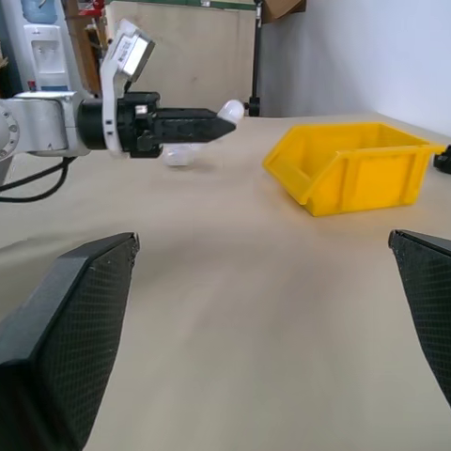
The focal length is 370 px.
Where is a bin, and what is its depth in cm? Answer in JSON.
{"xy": [357, 170], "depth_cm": 41.7}
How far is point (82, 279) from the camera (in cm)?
6.9
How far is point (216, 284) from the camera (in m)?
0.310
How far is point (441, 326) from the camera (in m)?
0.078
